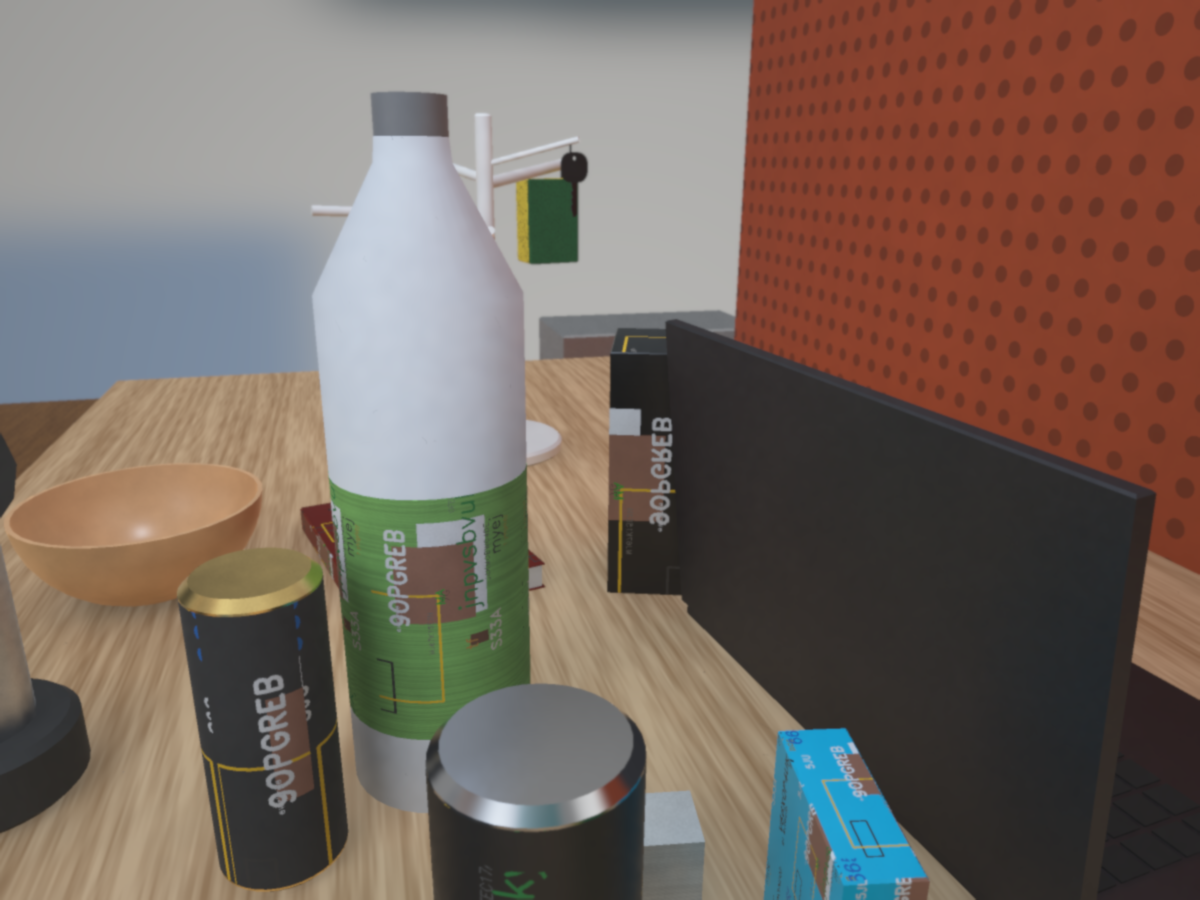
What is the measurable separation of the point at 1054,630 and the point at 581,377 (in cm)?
96.5

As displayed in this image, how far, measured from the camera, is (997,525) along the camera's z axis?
30.3 cm

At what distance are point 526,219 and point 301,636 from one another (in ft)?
2.21

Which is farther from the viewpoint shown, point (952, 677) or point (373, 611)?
point (373, 611)

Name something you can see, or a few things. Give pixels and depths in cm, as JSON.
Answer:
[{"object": "bowl", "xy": [131, 519], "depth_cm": 66.0}, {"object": "block", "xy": [672, 848], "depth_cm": 34.7}]

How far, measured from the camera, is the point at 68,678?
0.51 m

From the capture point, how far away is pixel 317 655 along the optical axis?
34.2 cm

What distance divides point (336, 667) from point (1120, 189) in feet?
2.23

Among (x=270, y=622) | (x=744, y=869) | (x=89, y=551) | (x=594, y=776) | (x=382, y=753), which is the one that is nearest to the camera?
(x=594, y=776)

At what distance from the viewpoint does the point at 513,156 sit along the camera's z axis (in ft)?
2.69

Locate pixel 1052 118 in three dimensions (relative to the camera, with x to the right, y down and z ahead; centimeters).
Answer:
(38.7, -28.4, 75.0)

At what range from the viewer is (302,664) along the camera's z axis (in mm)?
335

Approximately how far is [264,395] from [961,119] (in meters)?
0.86

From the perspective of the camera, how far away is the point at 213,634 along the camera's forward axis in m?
0.32

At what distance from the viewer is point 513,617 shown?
1.307 ft

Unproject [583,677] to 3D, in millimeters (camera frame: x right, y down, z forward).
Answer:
(-10, 133, 512)

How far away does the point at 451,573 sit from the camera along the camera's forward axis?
36.9cm

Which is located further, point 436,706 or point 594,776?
point 436,706
